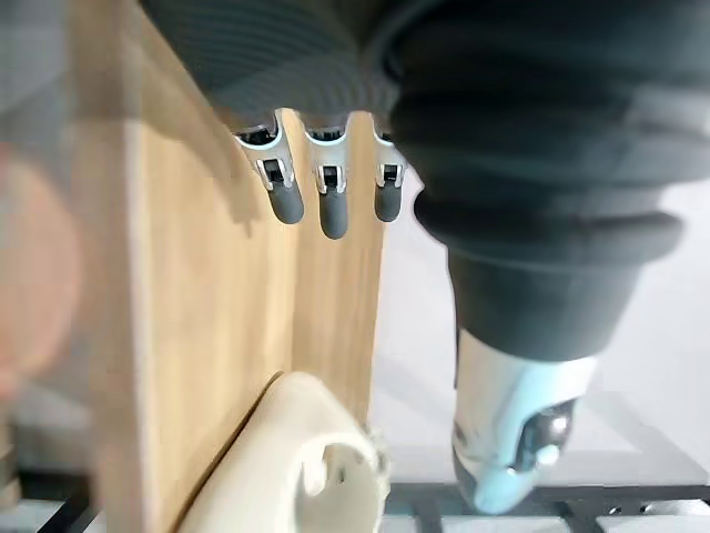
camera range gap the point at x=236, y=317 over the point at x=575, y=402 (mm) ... 96
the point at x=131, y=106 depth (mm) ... 65
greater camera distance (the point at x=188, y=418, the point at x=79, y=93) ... point at x=188, y=418
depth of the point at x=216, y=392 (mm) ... 149
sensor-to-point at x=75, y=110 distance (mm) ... 63
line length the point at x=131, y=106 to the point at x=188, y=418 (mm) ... 108
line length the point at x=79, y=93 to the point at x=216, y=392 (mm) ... 123
